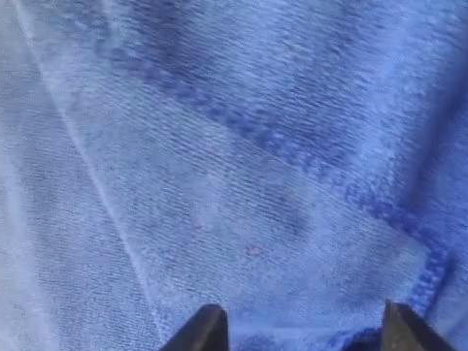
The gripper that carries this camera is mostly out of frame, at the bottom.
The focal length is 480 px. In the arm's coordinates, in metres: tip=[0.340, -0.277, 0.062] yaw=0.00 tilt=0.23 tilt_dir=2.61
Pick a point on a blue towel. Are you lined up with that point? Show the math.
Blue towel: at (286, 162)
Going straight down, the gripper lands at: (317, 302)
Error right in the picture ≈ -0.009 m
Error up in the picture ≈ 0.042 m
Picture right, in the arm's axes = (cos(yaw), sin(yaw)) = (cos(0.00), sin(0.00)) = (1.000, 0.000)
Picture up, in the arm's axes = (-sin(yaw), cos(yaw)) = (0.000, 1.000)
Move = error right * picture right + error up * picture up = -0.009 * (1.000, 0.000) + 0.042 * (0.000, 1.000) = (-0.009, 0.042) m
Goal = tip + move = (0.340, -0.277) + (-0.009, 0.042) = (0.331, -0.235) m
Length of the move = sqrt((-0.009)^2 + 0.042^2) = 0.043 m
Lined up (within 0.02 m)? 0.043 >= 0.02, so no
